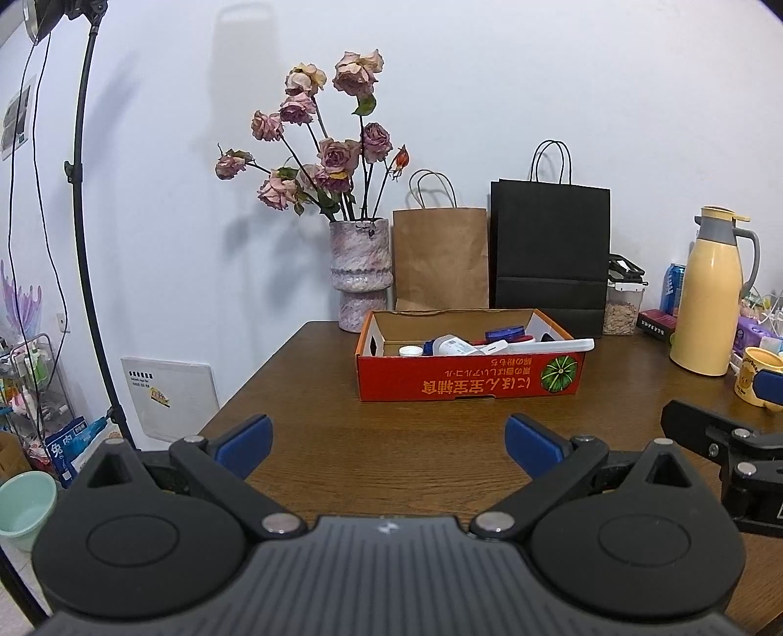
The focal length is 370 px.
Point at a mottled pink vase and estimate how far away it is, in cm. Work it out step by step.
Pixel: (362, 277)
Edge pixels: (331, 277), (391, 274)
Span in pixels = √((391 − 331)² + (277 − 274)²) = 60 px
Physical span ≈ 12.8 cm
Distance from the camera = focal length × physical span / span in pixels = 370 × 12.8 / 60 = 78.9 cm
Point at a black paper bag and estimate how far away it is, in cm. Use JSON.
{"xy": [547, 230], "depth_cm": 67.8}
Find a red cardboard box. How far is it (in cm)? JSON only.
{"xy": [387, 376], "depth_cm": 49.1}
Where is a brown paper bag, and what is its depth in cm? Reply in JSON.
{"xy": [441, 255], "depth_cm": 76.4}
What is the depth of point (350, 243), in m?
0.719
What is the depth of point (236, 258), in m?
0.897
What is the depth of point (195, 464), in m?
0.077
